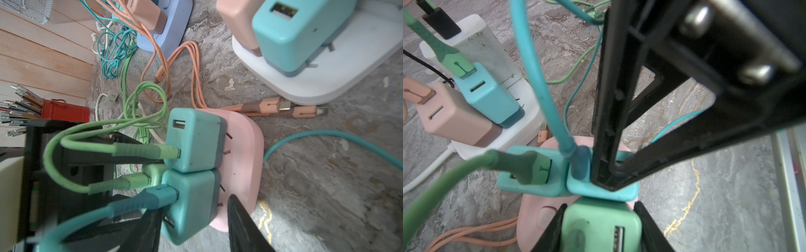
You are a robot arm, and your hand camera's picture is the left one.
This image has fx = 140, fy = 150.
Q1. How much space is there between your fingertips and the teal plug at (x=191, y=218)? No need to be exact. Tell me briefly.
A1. approx 8 mm

